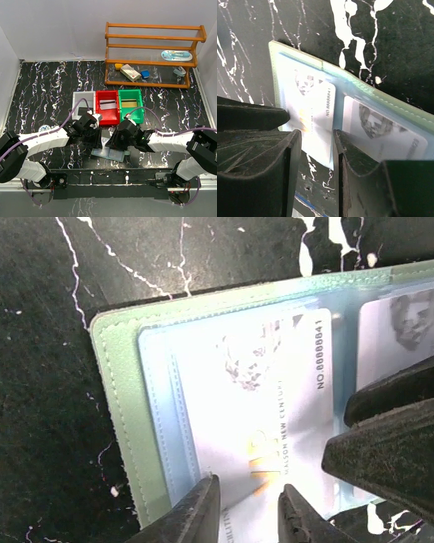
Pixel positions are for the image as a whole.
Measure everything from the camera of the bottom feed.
fingertips to the card holder at pixel (119, 394) under 10 centimeters? Write 1 for yes and 0 for no. 1
fingertips to the pale printed card at pixel (266, 408) under 5.8 centimeters? Write 1 for yes and 0 for no. 1
